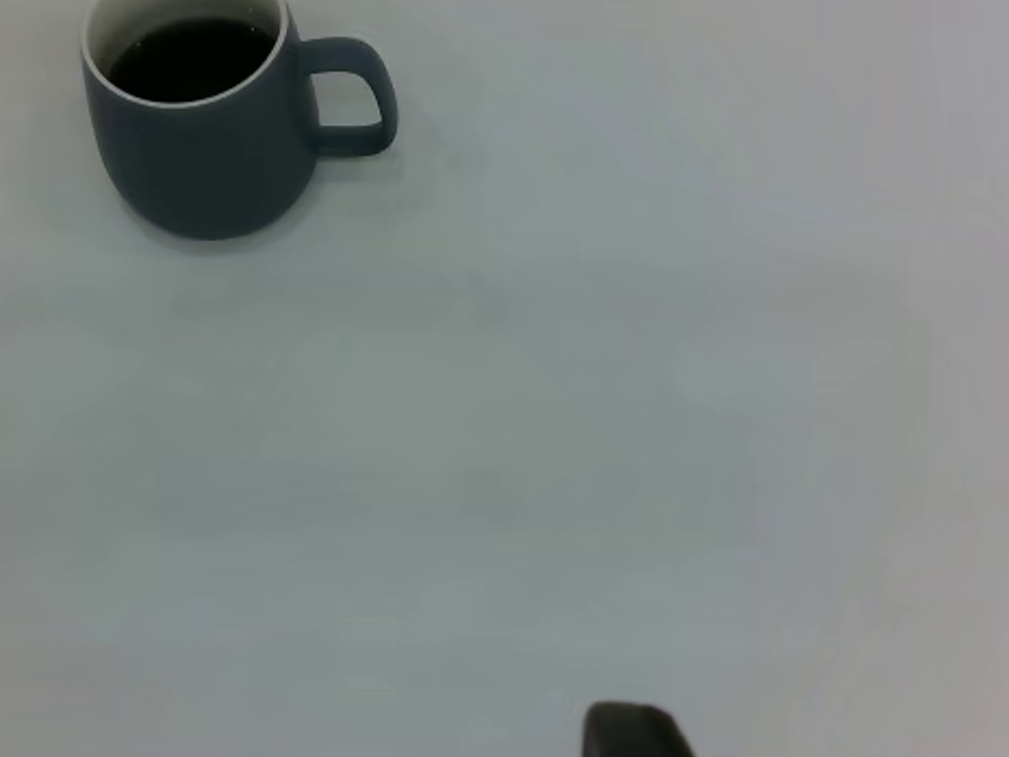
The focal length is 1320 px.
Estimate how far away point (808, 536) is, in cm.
51.4
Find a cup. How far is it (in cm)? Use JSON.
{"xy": [202, 142], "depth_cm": 52.9}
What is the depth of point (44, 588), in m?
0.516
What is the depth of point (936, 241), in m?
0.572
